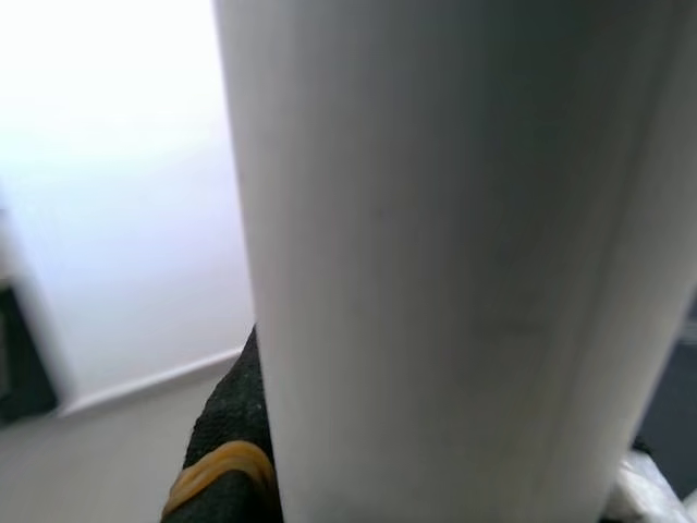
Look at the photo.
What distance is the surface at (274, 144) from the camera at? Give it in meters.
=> 0.055
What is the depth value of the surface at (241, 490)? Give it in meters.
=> 0.064
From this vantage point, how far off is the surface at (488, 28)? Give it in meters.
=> 0.044
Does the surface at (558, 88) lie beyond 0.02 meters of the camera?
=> Yes
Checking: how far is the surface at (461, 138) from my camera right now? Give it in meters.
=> 0.047
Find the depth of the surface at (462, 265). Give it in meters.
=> 0.051
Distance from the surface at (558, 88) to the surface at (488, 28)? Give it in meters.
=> 0.010
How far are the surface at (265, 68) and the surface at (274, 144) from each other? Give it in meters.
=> 0.009
